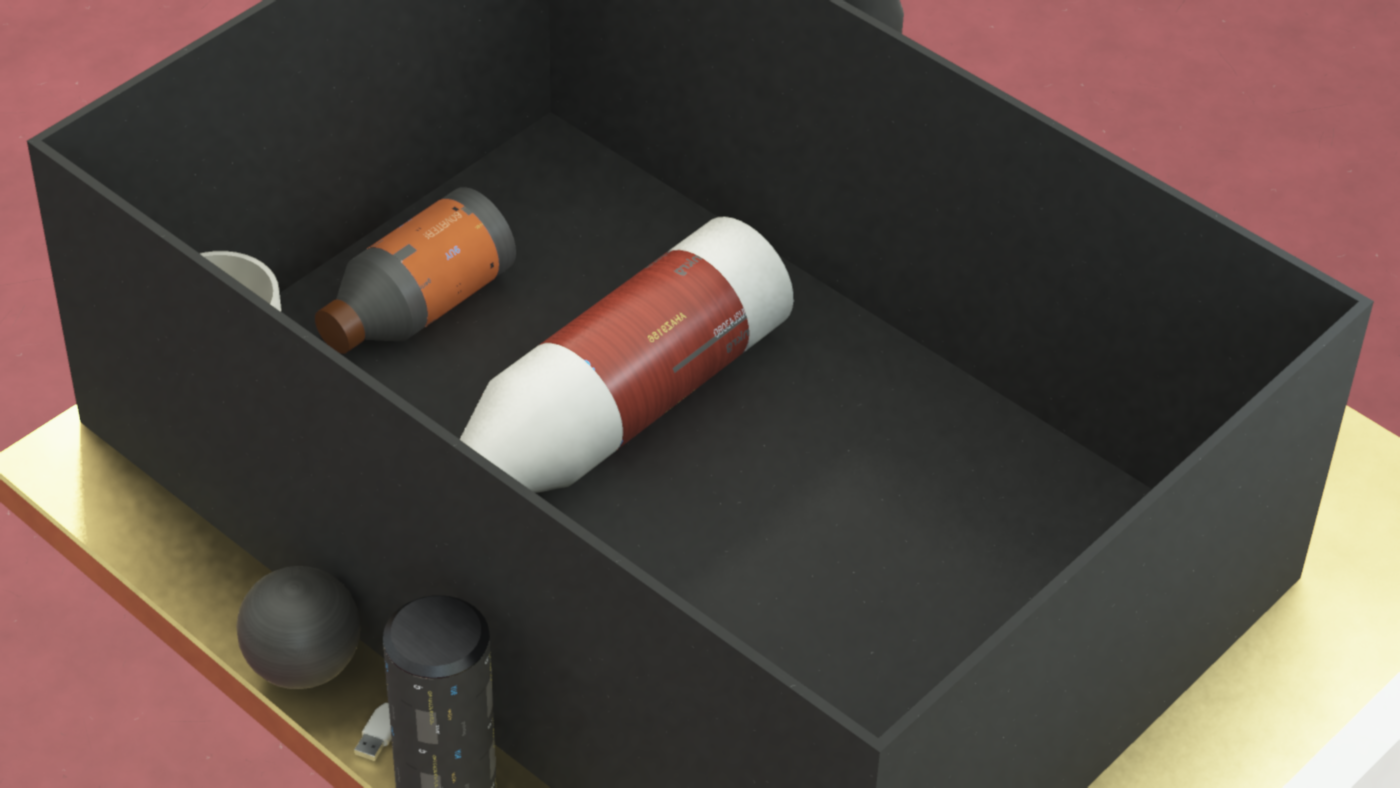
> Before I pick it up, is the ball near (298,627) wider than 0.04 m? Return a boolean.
true
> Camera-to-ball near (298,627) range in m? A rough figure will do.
1.5
